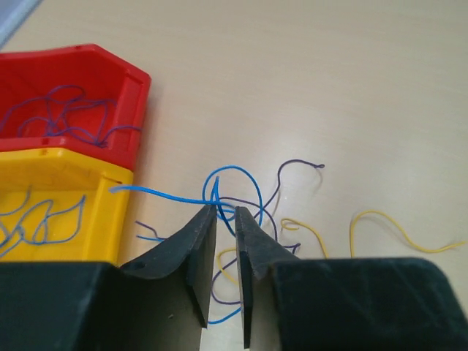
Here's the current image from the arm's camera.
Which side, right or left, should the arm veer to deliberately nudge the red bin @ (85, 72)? Left
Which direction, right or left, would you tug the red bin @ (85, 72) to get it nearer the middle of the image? Right
